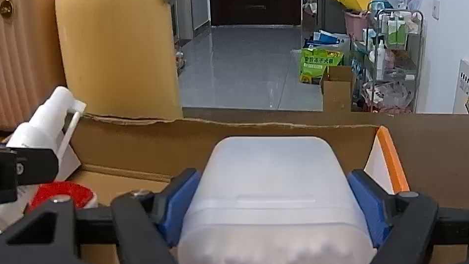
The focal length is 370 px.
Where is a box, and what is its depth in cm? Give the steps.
Pixel: (338, 79)
Opposite edges: (321, 88), (352, 88)
Size in the image = 352 - 321 = 31 px
Physical size ≈ 17.3 cm
Depth = focal length × physical size / size in the image = 370 × 17.3 / 31 = 206.5 cm
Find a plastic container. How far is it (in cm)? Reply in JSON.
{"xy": [275, 208], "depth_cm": 9.5}
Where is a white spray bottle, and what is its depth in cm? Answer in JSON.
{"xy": [42, 130], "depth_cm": 17.5}
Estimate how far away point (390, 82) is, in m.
1.952
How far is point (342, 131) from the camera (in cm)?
29.8
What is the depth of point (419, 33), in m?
1.786
